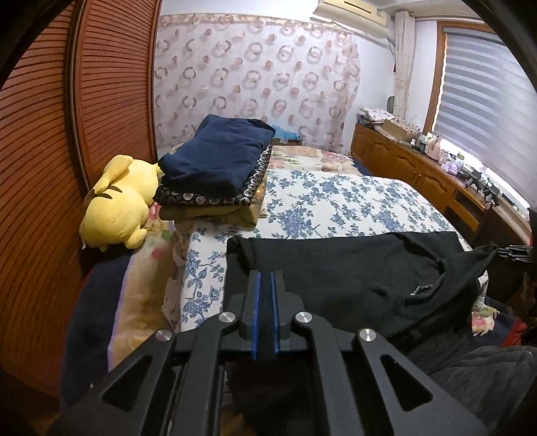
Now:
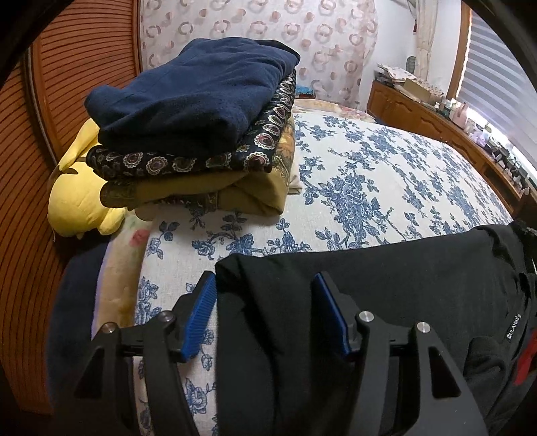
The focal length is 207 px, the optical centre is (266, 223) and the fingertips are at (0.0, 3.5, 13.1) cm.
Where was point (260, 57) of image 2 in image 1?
[249, 141]
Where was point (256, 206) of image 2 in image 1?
[244, 222]
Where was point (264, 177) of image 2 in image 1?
[248, 208]
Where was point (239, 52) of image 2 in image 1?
[237, 134]
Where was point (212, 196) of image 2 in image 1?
[223, 217]
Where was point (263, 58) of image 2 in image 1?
[250, 142]
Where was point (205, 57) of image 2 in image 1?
[218, 137]
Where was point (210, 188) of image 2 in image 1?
[223, 213]
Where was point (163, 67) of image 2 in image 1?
[193, 141]
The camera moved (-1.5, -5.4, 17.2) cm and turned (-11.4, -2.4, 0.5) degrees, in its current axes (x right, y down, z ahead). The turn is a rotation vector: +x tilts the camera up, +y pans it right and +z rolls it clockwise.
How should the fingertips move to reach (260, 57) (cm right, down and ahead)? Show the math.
Match in image 1: (249, 141)
Lens distortion: too large to triangulate
Depth ≈ 17.1 cm
Right of the camera ≈ -0.6 cm
Down from the camera ≈ -18.1 cm
From the fingertips = (right, down, depth) − fingertips = (-0.6, -18.1, 17.1) − (0.0, 3.5, 13.1) = (-0.6, -21.6, 4.0) cm
Would the fingertips close on that exact spot? no
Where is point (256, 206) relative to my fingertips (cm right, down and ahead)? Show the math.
Match in image 1: (244, 222)
Lens distortion: small
Without the rotation = (244, 222) rotated by (11.4, 2.4, -0.5) degrees = (252, 180)
Disparity in y = 180 − 206 = -26 px
Pixels from centre = 180 − 223 = -43 px
Depth = (focal length × move down − pixels from centre × move ahead) / disparity = (207 × (-5.4) − (-43) × 17.2) / (-26) = (-1117.8 − (-739.6)) / (-26) = -378.2 / (-26) = 14.5 cm
Right of the camera = (x − centre x) × depth / focal length = (256 − 266) × 14.5 / 207 = -0.7 cm
Down from the camera = (y − centre y) × depth / focal length = (206 − 223) × 14.5 / 207 = -1.2 cm
From the fingertips = (right, down, depth) − fingertips = (-0.7, -1.2, 14.5) − (0.0, 3.5, 13.1) = (-0.7, -4.7, 1.4) cm
Would the fingertips close on that exact spot? no
